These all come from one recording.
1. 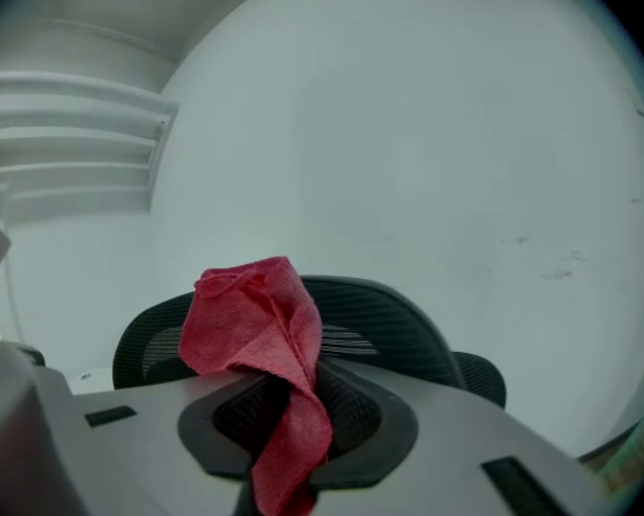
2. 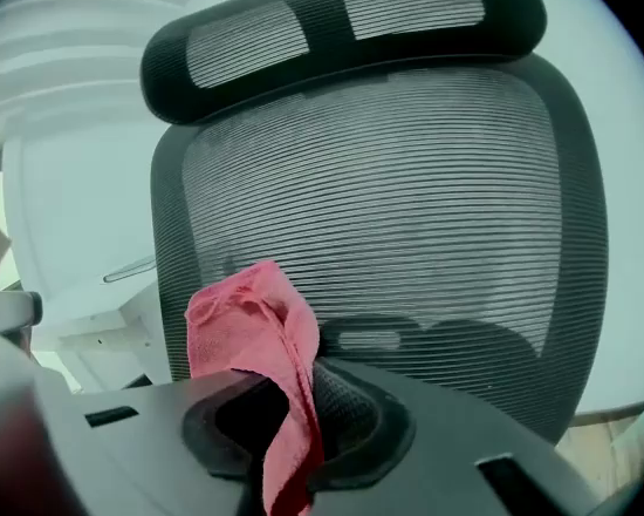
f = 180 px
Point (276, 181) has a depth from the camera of 139 millimeters.
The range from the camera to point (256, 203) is 143 millimeters.
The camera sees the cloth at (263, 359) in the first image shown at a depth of 81 millimeters.
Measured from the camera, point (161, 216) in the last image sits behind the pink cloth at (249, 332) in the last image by 69 millimeters.
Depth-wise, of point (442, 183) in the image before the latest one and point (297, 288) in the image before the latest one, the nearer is point (297, 288) in the image before the latest one.
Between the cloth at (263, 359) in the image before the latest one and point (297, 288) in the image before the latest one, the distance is 43 millimeters.
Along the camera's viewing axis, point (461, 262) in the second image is 102 millimeters out.
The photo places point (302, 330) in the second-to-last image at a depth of 97 millimeters.
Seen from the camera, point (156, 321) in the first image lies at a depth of 130 millimeters.
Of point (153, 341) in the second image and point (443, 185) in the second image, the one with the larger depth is point (153, 341) in the second image.
